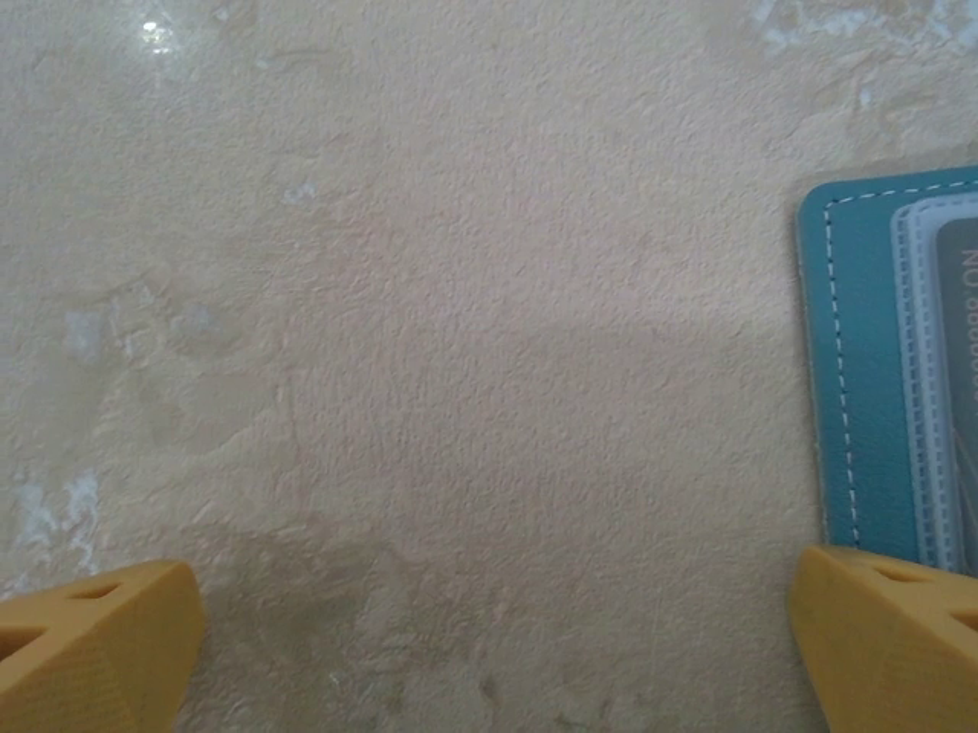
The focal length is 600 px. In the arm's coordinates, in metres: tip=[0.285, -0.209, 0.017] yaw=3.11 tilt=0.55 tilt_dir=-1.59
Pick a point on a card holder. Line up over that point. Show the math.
Card holder: at (888, 342)
Where the gripper would land: (488, 574)
Error right in the image ≈ 0.060 m
Error up in the image ≈ 0.036 m
Image right, in the arm's axes = (cos(yaw), sin(yaw)) = (cos(3.11), sin(3.11)) = (-1.000, 0.032)
Image up, in the arm's axes = (-sin(yaw), cos(yaw)) = (-0.032, -1.000)
Move = error right × image right + error up × image up = 0.060 × (-1.000, 0.032) + 0.036 × (-0.032, -1.000) = (-0.061, -0.034) m
Goal = tip + move = (0.285, -0.209) + (-0.061, -0.034) = (0.224, -0.243) m
Distance to move = √((-0.061)² + (-0.034)²) = 0.070 m
Lined up already (within 0.02 m)? 0.070 ≥ 0.02, so no
